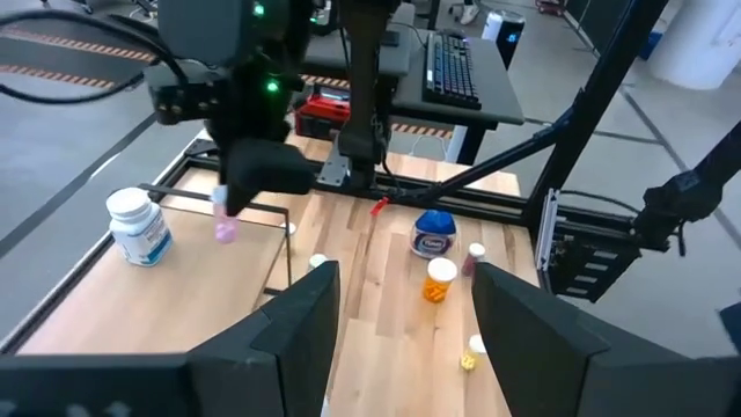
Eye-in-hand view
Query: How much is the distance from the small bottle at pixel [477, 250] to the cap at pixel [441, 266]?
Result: 8.4 centimeters
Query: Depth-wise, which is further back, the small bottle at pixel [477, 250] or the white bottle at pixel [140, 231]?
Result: the small bottle
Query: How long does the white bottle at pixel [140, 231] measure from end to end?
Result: 9.2 centimeters
